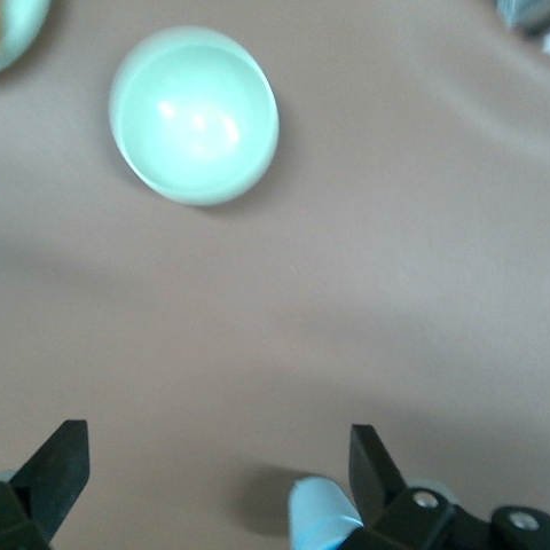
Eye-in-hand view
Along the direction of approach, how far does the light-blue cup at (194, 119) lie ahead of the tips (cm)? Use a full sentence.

The approach-axis offset between the TCP and the light-blue cup at (194, 119) is 26.2 cm.

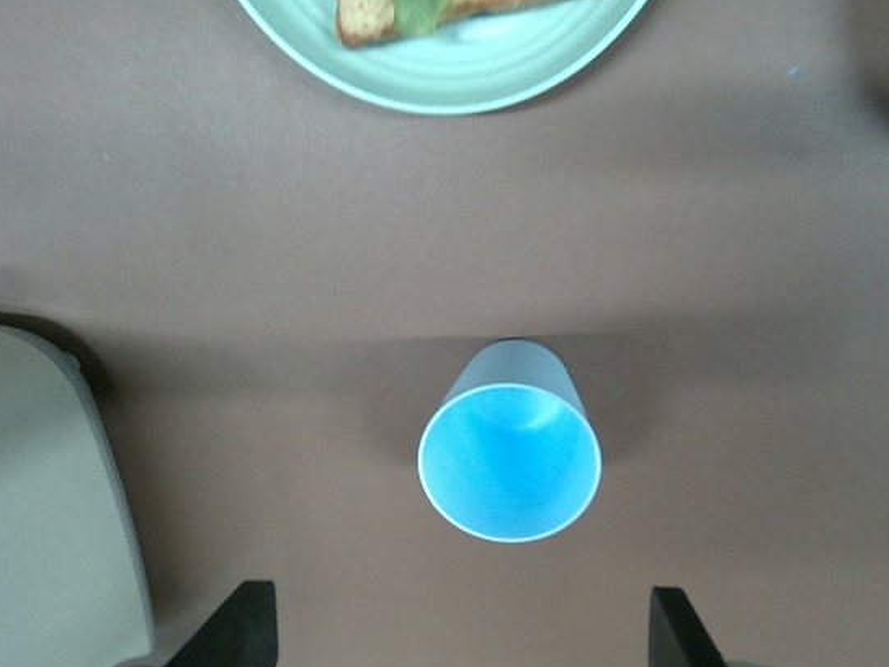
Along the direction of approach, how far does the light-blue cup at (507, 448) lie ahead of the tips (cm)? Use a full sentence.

The approach-axis offset between the TCP and the light-blue cup at (507, 448) is 18.0 cm.

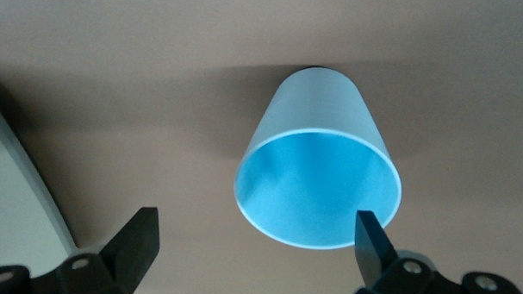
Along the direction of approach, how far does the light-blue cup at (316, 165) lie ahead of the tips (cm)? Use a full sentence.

The approach-axis offset between the TCP and the light-blue cup at (316, 165) is 5.7 cm.

